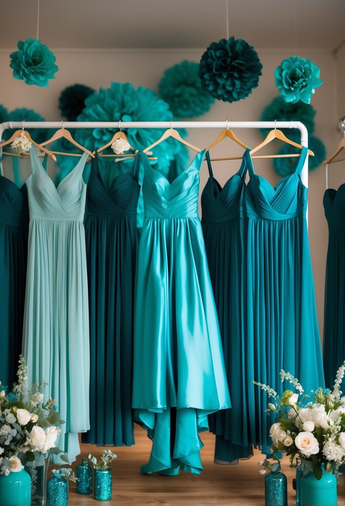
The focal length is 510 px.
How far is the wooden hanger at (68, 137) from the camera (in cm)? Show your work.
Edge pixels: (40, 144), (94, 156)
Actual size ~ 28.9 cm
Size in pixels = sqrt((94 - 40)**2 + (156 - 144)**2) = 55 px
Distance from the camera = focal length * actual size / size in pixels = 510 * 28.9 / 55 = 268.0 cm
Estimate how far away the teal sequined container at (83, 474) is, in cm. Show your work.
Edge pixels: (83, 458), (84, 494)
Actual size ~ 16.5 cm
Size in pixels = sqrt((84 - 83)**2 + (494 - 458)**2) = 36 px
Distance from the camera = focal length * actual size / size in pixels = 510 * 16.5 / 36 = 233.8 cm
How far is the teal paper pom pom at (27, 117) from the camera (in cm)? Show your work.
Edge pixels: (0, 115), (44, 119)
Actual size ~ 30.5 cm
Size in pixels = sqrt((44 - 0)**2 + (119 - 115)**2) = 44 px
Distance from the camera = focal length * actual size / size in pixels = 510 * 30.5 / 44 = 353.5 cm
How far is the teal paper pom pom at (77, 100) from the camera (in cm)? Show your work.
Edge pixels: (84, 85), (64, 119)
Actual size ~ 27.5 cm
Size in pixels = sqrt((84 - 64)**2 + (119 - 85)**2) = 39 px
Distance from the camera = focal length * actual size / size in pixels = 510 * 27.5 / 39 = 359.6 cm
